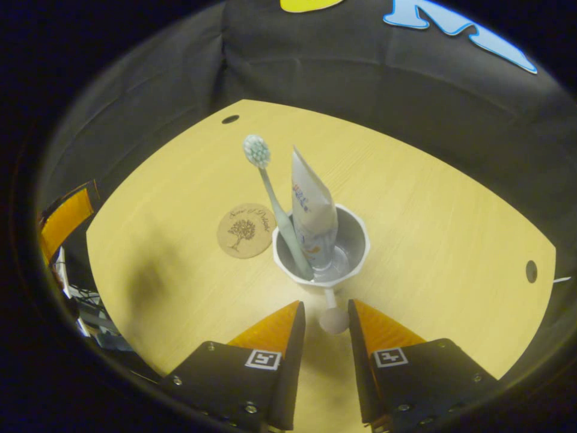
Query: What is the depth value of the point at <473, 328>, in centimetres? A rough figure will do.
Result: 12 cm
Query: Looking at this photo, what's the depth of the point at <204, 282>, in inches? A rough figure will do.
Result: 9 in
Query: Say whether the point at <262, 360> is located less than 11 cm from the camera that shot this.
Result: yes
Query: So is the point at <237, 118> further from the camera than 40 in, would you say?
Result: no
